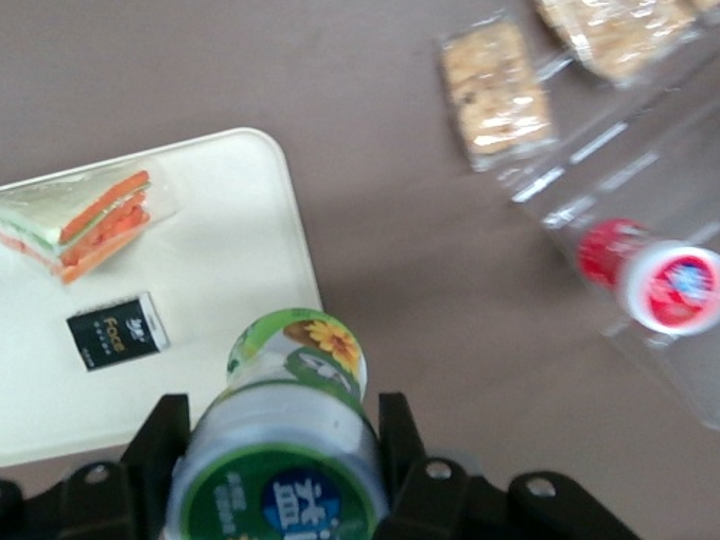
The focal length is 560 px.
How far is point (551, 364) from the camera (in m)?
0.517
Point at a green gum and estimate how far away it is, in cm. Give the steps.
Pixel: (282, 455)
Opposite edges: (191, 438), (375, 438)
Apparent size = 375 - 191 = 184 px
Real size ≈ 4.4 cm
Depth = focal length × real size / apparent size = 560 × 4.4 / 184 = 13.4 cm
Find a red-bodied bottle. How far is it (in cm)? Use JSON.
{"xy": [657, 282], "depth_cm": 32.0}
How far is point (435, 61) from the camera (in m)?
0.462
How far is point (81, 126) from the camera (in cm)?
48.8
